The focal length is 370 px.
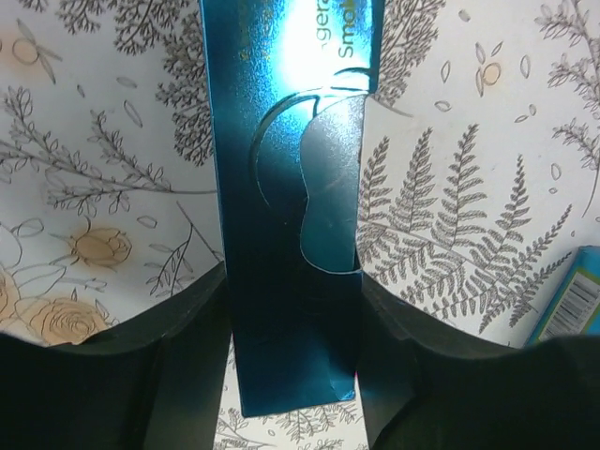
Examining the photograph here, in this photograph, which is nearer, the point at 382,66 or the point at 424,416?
the point at 424,416

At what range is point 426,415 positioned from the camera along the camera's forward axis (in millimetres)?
62

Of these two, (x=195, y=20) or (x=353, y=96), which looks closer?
(x=353, y=96)

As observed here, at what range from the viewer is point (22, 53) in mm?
109

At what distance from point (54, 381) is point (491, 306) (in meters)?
0.199

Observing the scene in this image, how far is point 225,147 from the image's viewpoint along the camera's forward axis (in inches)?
3.53

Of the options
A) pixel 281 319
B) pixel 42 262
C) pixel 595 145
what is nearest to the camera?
pixel 281 319

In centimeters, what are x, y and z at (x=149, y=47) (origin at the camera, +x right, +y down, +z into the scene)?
(-4.5, -5.7, 11.4)

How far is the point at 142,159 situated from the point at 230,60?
62mm

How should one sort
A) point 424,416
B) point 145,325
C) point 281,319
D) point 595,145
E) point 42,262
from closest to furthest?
point 424,416
point 145,325
point 281,319
point 42,262
point 595,145

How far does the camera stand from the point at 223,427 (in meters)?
0.191

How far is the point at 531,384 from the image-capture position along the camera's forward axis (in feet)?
0.122

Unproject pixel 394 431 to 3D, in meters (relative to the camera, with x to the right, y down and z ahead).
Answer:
(0.021, 0.043, 0.077)

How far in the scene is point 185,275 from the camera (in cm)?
15.0

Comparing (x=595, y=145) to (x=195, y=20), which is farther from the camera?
(x=595, y=145)

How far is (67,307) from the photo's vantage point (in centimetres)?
14.6

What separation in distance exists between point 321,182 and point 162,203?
0.068 meters

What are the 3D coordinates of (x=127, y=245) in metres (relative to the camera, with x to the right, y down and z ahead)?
(-0.063, 0.006, 0.140)

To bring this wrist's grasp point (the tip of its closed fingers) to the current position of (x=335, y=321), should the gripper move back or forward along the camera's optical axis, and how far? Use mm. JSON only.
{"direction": "back", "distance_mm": 36}

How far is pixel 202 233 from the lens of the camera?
0.144 m

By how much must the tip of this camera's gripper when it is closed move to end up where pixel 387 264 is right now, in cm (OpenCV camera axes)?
(4.4, -0.2, 1.7)

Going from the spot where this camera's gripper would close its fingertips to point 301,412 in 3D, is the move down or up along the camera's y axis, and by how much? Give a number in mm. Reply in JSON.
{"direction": "down", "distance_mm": 82}

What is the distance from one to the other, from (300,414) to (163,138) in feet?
0.518

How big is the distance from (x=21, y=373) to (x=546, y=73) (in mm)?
181

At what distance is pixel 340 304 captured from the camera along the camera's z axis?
11.2cm

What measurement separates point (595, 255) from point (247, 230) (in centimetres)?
18.0

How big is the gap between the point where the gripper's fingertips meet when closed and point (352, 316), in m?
0.042
